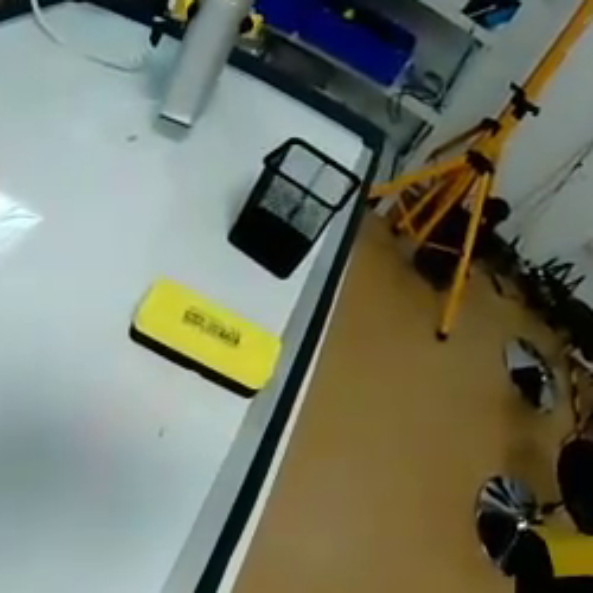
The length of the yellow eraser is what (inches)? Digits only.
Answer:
4.2
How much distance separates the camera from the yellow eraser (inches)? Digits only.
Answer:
14.4
